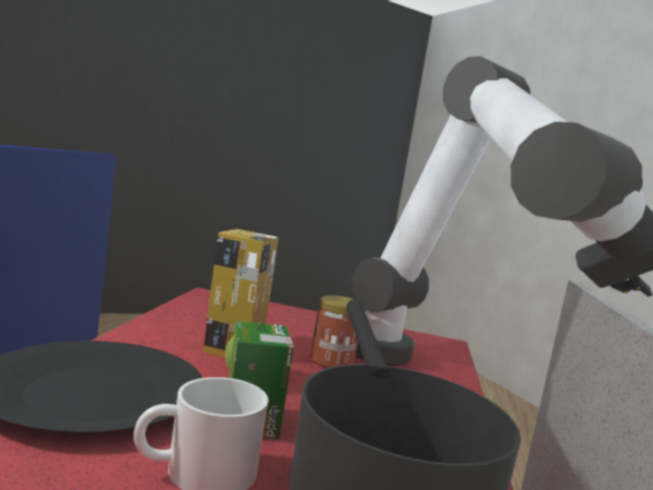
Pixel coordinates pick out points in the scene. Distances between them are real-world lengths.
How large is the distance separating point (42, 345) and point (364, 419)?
451 millimetres

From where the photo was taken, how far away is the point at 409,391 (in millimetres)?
612

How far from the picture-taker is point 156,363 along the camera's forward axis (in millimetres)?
772

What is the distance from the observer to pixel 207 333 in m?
0.873

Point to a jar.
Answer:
(333,334)

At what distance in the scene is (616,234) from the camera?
22.66 inches

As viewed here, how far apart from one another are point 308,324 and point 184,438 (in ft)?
2.003

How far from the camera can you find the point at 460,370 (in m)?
0.993

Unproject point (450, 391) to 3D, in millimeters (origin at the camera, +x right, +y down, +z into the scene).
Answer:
(132, 156, 593)

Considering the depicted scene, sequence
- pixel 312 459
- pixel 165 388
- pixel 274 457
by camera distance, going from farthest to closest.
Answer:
1. pixel 165 388
2. pixel 274 457
3. pixel 312 459

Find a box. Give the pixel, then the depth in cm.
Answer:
(239,285), 85.2 cm

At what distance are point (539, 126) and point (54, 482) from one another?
1.984 ft

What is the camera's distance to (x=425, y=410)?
1.993ft

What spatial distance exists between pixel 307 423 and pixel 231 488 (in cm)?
11.8

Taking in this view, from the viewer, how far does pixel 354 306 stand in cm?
74.6

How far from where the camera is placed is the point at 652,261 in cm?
63.0

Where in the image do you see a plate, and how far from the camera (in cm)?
(89, 384), 69.9 cm

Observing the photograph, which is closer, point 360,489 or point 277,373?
point 360,489

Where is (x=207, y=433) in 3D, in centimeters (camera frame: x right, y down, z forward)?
(-10.9, 17.3, 51.1)

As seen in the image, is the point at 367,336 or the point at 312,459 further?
the point at 367,336

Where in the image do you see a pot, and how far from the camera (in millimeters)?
(397, 427), 617 millimeters
